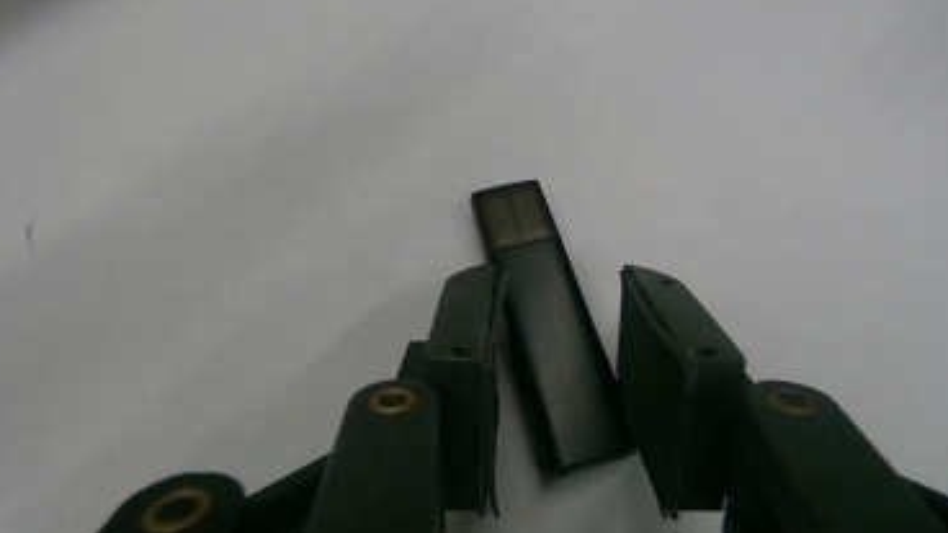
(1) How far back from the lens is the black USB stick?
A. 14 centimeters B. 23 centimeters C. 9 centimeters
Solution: C
